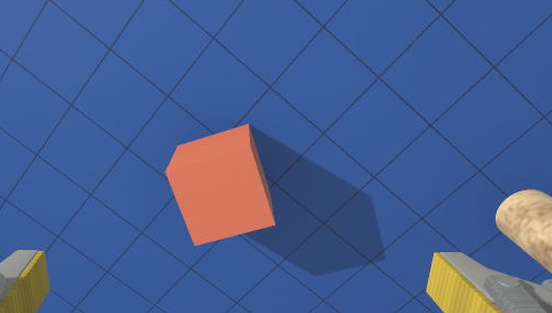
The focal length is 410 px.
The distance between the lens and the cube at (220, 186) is 14.7 cm.
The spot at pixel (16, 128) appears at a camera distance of 16.5 cm.
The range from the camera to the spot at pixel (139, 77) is 16.3 cm.
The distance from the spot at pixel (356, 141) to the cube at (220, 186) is 6.4 cm.
